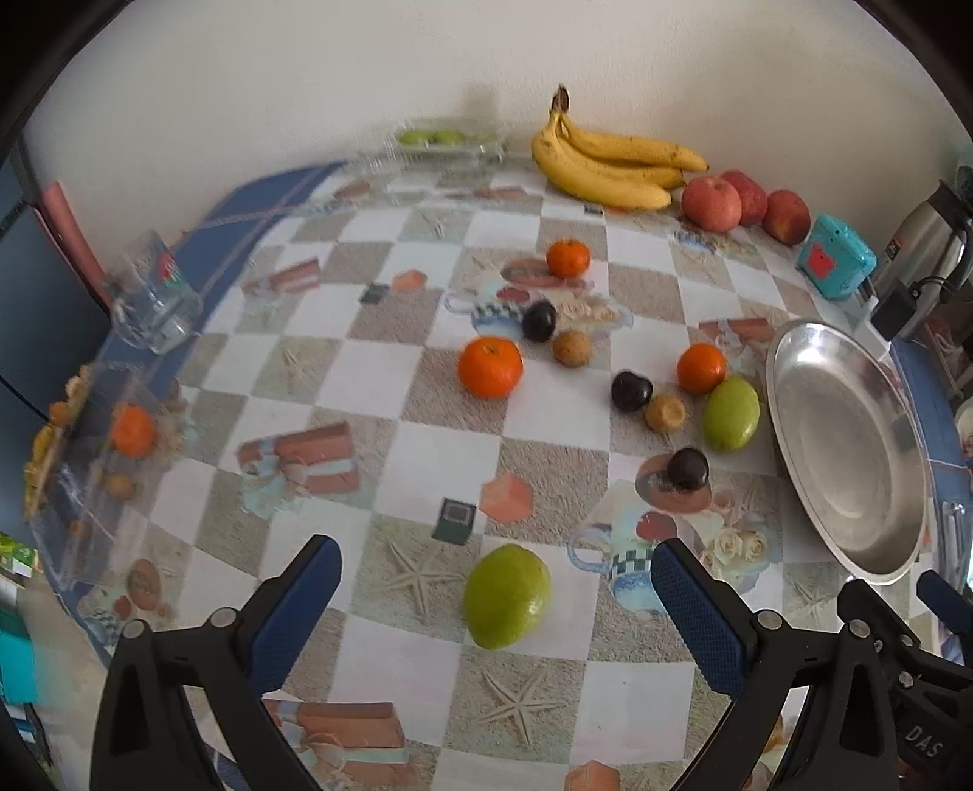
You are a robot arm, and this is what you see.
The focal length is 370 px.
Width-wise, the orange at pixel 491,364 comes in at 0.038 meters.
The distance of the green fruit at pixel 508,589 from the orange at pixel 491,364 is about 0.122 meters.
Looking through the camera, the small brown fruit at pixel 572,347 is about 0.230 meters away.
